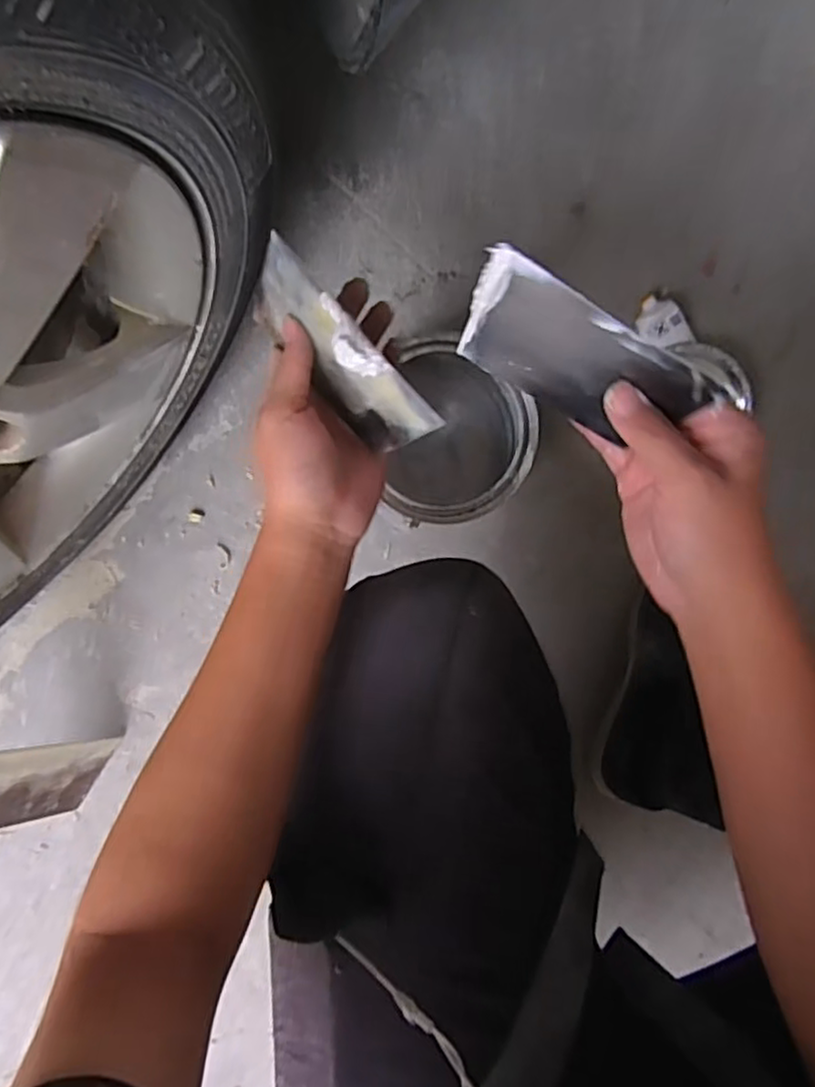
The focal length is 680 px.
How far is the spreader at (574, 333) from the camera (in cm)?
34.9
